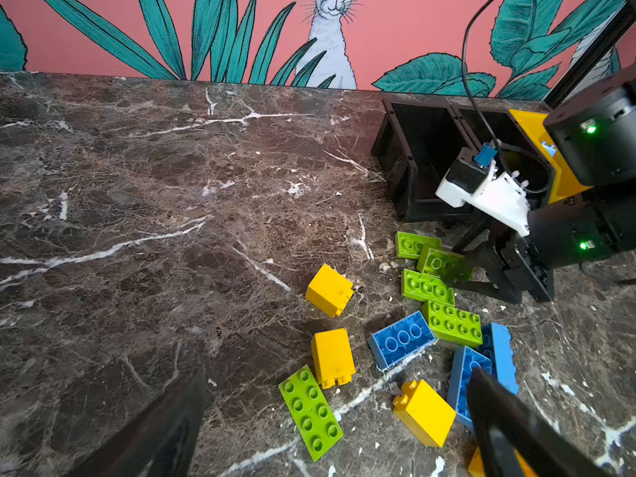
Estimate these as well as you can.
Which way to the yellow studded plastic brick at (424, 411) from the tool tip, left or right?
right
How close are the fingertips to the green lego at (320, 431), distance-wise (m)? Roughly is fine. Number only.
0.18
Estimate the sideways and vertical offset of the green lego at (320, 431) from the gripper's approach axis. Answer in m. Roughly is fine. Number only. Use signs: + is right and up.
[-0.01, -0.16]
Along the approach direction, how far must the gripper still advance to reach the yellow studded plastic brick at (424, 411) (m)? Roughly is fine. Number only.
0.08
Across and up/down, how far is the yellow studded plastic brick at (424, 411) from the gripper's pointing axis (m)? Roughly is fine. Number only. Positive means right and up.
[0.08, -0.15]
